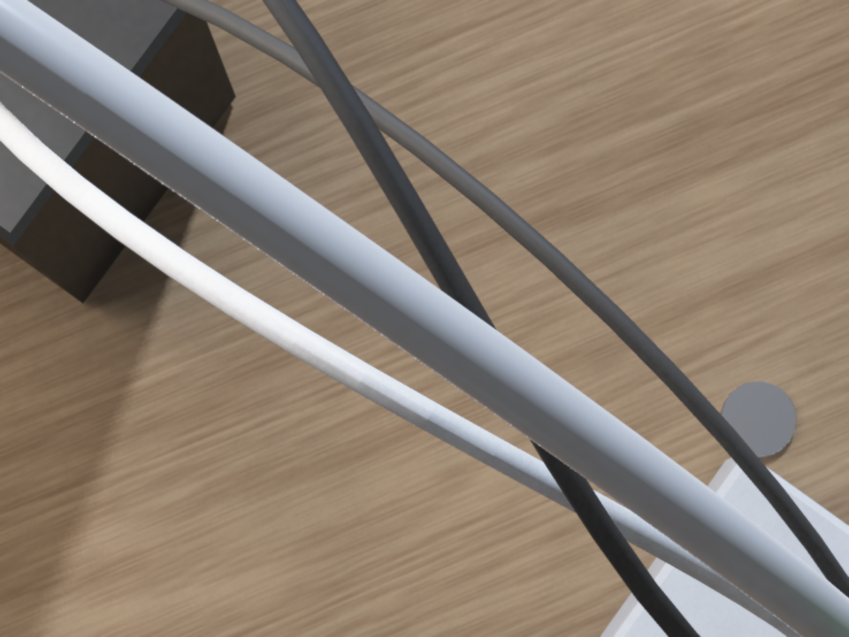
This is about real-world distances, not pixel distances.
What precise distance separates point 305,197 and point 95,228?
0.282 m

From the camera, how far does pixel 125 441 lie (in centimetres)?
73.4

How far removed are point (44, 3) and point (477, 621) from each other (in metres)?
0.213

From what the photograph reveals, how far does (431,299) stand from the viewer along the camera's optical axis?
41.7 centimetres

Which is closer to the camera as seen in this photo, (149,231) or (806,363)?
(149,231)

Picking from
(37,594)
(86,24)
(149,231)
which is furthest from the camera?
(37,594)

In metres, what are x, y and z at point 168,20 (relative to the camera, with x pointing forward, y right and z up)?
(0.615, -0.057, 0.067)

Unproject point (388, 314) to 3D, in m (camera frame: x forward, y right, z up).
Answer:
(0.414, -0.005, 0.001)

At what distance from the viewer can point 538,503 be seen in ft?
2.402

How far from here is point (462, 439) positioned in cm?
47.7

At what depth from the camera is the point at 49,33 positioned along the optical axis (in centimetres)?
39.5

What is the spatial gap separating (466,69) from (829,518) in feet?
0.521

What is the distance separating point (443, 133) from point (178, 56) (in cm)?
12.1

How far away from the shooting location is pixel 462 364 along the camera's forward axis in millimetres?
421

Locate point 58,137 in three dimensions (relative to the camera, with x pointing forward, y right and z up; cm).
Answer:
(61.2, -8.1, 4.0)

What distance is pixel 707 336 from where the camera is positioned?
2.416 feet

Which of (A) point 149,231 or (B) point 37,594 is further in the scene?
(B) point 37,594

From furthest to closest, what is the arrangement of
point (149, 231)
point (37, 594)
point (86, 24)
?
point (37, 594) → point (86, 24) → point (149, 231)

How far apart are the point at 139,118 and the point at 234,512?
13.55 inches

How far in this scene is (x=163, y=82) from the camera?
0.643 meters

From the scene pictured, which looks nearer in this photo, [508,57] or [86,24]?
[86,24]

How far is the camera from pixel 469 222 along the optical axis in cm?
73.9

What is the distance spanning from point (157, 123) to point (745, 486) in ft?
1.040
